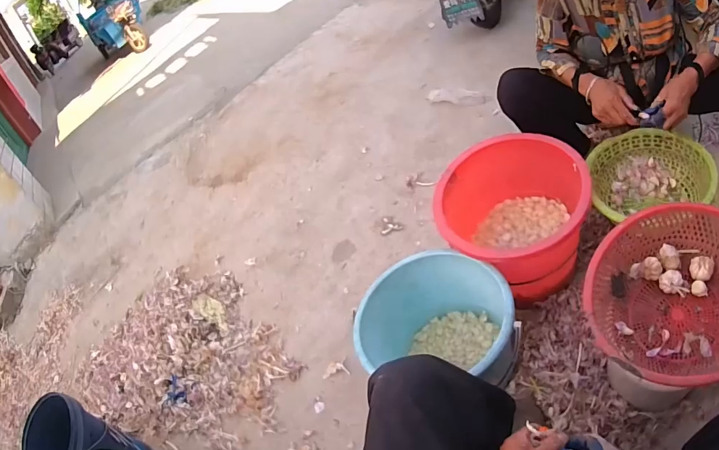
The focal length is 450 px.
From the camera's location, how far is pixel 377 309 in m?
0.936

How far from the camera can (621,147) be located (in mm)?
941

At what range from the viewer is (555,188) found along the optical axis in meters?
1.037

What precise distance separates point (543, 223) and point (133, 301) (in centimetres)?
159.1

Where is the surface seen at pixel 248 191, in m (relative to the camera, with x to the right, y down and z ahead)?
(-0.473, -0.134, 1.843)

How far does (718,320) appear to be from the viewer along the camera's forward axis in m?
0.590

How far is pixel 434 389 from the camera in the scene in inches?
21.37

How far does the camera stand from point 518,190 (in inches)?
43.56

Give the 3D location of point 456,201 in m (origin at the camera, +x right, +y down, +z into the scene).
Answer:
(0.235, -0.055, 1.069)

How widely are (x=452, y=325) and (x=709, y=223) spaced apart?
632 millimetres

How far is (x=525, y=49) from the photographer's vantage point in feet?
5.698

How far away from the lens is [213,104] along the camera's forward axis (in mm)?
2509

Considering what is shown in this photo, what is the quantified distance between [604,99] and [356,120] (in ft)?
3.750

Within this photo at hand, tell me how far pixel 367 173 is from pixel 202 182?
934 millimetres

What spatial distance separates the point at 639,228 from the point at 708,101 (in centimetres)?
40.4

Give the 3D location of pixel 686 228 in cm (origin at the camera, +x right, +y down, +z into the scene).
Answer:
(60.7, 2.5, 67.2)

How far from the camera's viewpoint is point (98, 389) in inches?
56.05
